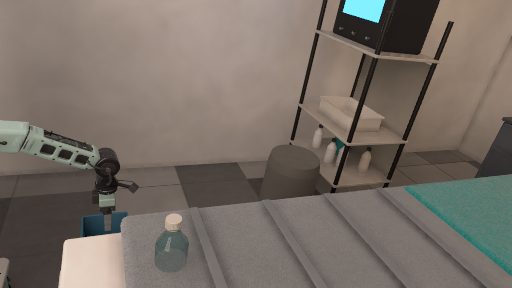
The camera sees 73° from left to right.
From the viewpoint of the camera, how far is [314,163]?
178.7 centimetres

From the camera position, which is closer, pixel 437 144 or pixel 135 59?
pixel 135 59

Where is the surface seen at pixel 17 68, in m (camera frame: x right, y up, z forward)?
(-1.350, 0.427, 1.975)

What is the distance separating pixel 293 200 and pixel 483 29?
319.8 cm

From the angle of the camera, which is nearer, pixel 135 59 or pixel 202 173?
pixel 135 59

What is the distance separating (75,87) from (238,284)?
1.899 meters

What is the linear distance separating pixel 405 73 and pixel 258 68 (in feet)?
3.246

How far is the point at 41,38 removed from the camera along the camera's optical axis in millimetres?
1950

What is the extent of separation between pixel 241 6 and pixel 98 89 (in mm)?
1056

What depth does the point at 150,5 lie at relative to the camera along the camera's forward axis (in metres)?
2.075

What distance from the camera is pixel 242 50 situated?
7.954ft

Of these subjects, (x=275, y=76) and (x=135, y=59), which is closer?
(x=135, y=59)

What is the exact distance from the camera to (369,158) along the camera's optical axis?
233.3 centimetres

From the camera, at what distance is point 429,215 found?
3.403 feet

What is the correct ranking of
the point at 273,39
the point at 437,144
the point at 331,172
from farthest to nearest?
the point at 437,144 → the point at 273,39 → the point at 331,172

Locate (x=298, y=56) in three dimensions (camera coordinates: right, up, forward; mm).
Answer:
(318, 655, 2612)

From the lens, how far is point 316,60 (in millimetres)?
2687

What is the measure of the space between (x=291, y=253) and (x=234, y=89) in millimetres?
1876

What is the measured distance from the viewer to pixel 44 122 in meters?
2.166

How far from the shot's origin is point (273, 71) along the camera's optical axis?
2593 millimetres

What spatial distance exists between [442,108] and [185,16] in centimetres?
270.4

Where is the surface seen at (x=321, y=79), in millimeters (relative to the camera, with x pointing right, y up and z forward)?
(523, 515, 2789)

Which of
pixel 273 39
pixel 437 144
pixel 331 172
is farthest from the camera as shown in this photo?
pixel 437 144
